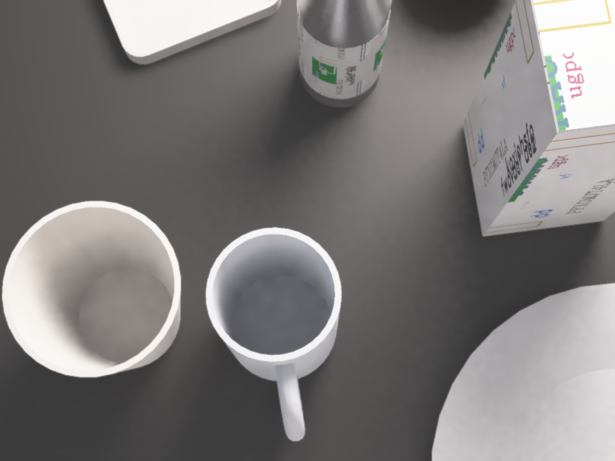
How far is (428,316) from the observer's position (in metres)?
0.594

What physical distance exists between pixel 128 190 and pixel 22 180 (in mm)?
66

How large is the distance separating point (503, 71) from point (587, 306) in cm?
16.0

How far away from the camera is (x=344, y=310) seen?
596mm

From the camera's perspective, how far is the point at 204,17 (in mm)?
637

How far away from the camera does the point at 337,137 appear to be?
0.621 meters

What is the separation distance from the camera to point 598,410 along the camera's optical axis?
0.577 m

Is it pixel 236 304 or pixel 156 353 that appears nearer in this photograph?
pixel 156 353

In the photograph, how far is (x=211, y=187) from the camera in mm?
614

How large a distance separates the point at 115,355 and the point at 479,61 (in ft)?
0.948

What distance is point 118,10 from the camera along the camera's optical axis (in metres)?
0.638

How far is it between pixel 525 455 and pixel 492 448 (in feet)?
0.067

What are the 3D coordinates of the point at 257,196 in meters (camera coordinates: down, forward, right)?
(-0.021, 0.612, -0.030)

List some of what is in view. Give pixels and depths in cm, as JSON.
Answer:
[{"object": "cup", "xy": [93, 290], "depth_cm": 59.5}]

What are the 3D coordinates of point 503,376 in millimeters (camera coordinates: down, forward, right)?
(84, 572, 112)

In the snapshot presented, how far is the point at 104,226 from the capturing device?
53.4 cm

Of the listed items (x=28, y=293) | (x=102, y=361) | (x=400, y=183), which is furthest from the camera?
(x=400, y=183)

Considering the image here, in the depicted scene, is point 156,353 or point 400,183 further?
point 400,183
